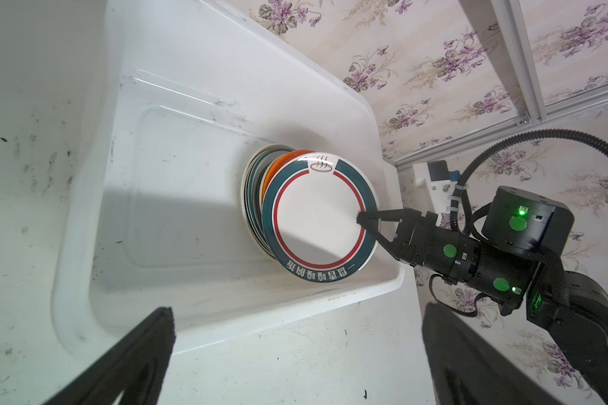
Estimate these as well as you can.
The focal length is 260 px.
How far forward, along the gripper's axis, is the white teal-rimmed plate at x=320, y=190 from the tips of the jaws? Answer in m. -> around 0.287 m
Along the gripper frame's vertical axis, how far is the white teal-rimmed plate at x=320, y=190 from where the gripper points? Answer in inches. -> 4.7 in down
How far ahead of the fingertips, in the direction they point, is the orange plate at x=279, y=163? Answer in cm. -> around 30.1 cm
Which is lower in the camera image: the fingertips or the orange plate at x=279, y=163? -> the fingertips
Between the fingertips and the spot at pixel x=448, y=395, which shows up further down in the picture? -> the spot at pixel x=448, y=395
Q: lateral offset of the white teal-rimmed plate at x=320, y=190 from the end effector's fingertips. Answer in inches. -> 1.1 in right
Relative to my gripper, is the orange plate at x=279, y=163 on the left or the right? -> left
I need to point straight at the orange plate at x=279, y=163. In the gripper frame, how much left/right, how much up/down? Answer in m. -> 0.035 m left, 0.081 m down
